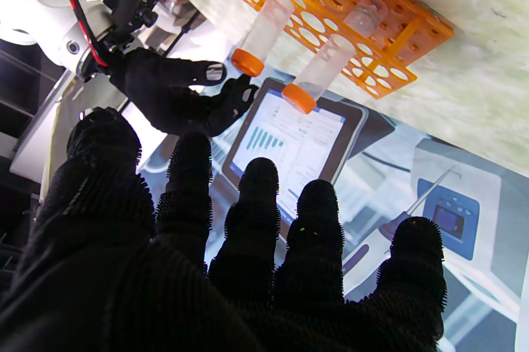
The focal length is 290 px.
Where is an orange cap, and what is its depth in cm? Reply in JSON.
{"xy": [248, 64], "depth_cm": 27.8}
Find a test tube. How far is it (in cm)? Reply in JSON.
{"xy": [302, 93], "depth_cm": 26.7}
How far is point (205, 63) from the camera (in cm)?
26.6
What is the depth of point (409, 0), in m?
0.247
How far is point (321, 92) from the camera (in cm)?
27.5
